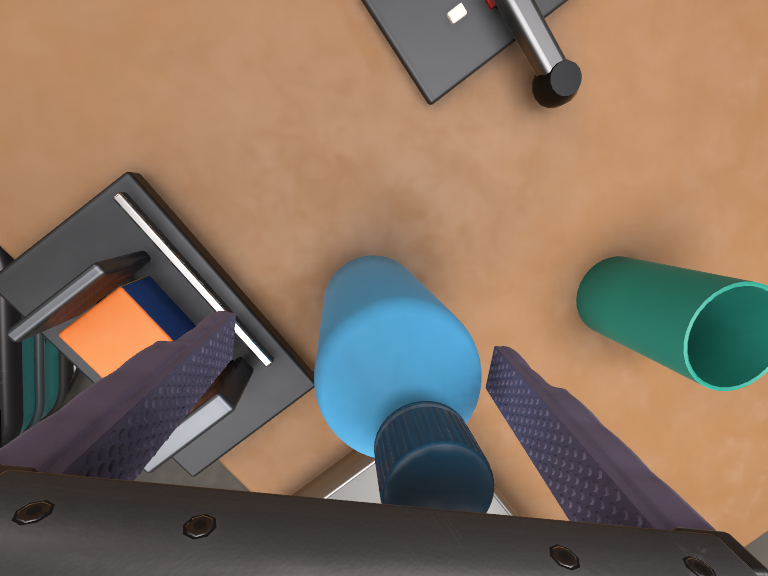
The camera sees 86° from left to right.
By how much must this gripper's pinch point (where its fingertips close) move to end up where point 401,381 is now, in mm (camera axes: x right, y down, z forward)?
(16, 1, -60)

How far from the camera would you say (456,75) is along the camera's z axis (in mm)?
290

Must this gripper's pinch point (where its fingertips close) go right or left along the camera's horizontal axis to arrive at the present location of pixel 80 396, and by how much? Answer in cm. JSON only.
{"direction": "left", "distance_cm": 7.2}

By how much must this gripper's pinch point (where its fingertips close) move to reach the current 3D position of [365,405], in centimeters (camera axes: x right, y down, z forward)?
(0.3, 1.1, -5.7)

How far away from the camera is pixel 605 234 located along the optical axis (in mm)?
336

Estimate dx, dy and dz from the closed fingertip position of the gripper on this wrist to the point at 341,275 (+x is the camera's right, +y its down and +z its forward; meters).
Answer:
(-0.019, -0.041, 0.070)

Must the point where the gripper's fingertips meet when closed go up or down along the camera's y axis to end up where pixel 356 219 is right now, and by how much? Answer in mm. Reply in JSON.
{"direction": "up", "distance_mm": 84}

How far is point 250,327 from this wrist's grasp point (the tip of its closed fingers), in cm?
13.0

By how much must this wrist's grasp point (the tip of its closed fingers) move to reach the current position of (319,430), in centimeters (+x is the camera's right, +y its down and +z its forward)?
(-4.5, 8.8, 13.8)

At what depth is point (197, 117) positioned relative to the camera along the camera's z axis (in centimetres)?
28.4

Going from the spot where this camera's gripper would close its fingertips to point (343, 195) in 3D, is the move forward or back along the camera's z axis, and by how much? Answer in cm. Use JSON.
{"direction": "forward", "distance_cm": 10.0}

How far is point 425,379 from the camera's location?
146 mm

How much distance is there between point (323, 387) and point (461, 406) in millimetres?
56

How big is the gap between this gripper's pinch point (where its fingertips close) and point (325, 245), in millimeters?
129

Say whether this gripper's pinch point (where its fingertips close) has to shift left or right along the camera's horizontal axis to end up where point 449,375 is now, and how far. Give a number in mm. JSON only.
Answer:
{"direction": "right", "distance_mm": 34}

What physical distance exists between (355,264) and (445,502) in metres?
0.19

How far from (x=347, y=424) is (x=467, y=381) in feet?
0.17

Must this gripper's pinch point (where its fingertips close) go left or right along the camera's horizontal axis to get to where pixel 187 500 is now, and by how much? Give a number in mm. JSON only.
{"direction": "left", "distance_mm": 23}

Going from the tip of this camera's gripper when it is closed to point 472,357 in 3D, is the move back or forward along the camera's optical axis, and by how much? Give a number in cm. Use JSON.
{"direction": "back", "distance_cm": 3.4}

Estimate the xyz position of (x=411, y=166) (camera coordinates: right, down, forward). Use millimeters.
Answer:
(21, -91, 307)
